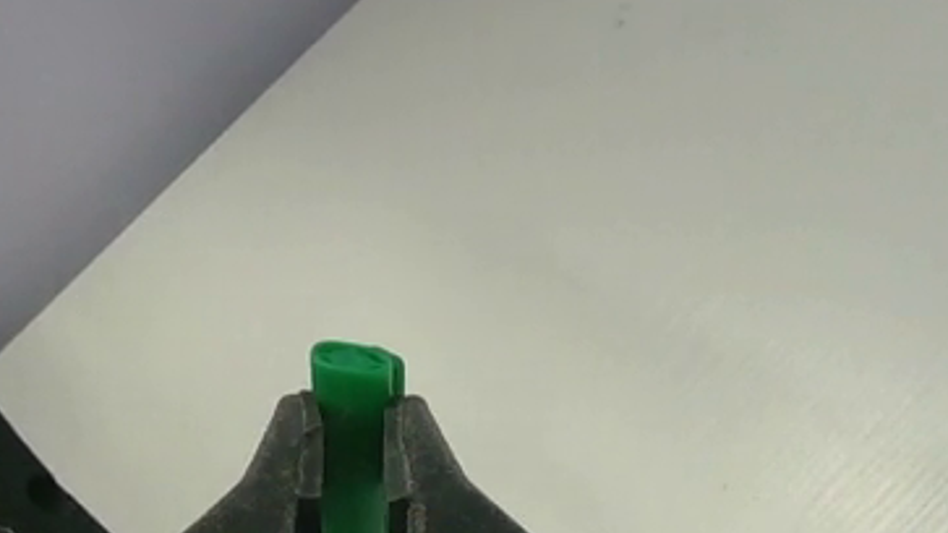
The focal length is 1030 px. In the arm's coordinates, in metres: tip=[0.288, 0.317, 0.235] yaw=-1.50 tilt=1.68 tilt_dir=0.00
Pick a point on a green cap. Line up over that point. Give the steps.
Green cap: pixel (356, 380)
Going straight down, the gripper lands at: (356, 417)
Gap right in the picture ≈ 0.005 m
Gap up in the picture ≈ 0.000 m
Picture right, in the arm's axes = (cos(yaw), sin(yaw)) = (cos(-1.50), sin(-1.50)) = (0.071, -0.997)
Picture up, in the arm's axes = (-sin(yaw), cos(yaw)) = (0.997, 0.071)
Move = gap right * picture right + gap up * picture up = 0.005 * (0.071, -0.997) + 0.000 * (0.997, 0.071) = (0.000, -0.005) m
Target = tip + move = (0.288, 0.317) + (0.000, -0.005) = (0.288, 0.312) m
Length of the move = sqrt(0.000^2 + (-0.005)^2) = 0.005 m
Already lined up (within 0.02 m)? 0.005 < 0.02, so yes
